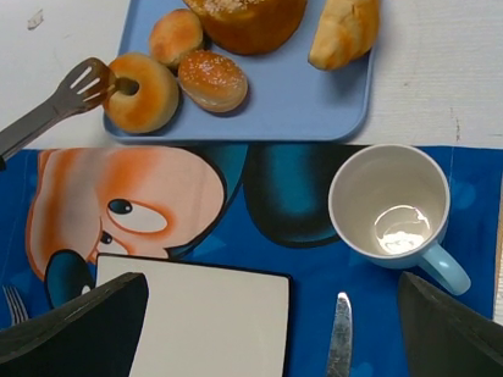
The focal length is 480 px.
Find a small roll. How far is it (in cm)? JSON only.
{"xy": [142, 112], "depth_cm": 50.3}
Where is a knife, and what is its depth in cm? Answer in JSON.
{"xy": [337, 369], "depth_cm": 40.7}
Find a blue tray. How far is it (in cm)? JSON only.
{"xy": [297, 103], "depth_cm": 48.2}
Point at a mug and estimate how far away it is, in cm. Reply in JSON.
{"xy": [390, 194], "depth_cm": 39.4}
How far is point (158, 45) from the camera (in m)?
0.515
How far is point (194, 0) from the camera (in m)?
0.458
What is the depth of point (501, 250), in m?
0.391
